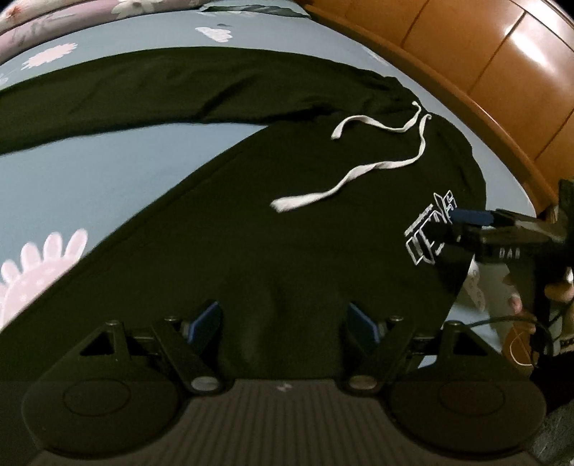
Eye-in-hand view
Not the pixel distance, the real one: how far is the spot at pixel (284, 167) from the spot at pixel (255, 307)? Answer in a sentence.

The straight-line distance between the spot at pixel (284, 167) and the spot at pixel (255, 307) is 0.136 meters.

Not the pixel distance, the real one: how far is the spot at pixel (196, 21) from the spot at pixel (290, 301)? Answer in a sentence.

The straight-line distance between the spot at pixel (196, 21) and the spot at pixel (290, 301) is 0.738 meters.

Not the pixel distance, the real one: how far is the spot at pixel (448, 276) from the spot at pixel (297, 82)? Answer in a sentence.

The straight-line distance between the spot at pixel (448, 276) and the spot at pixel (297, 82) is 0.342 meters.

